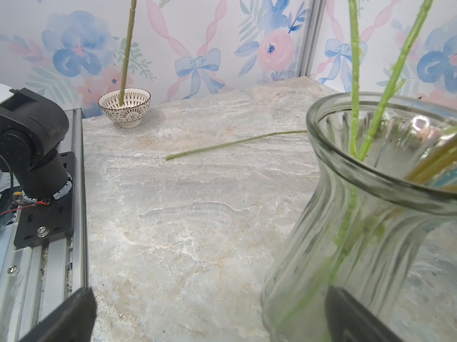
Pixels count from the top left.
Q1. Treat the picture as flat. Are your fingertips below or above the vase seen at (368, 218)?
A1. below

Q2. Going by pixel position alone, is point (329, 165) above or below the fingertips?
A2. above

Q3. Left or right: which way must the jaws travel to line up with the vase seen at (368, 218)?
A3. right

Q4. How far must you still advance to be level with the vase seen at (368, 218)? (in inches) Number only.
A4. 1.6

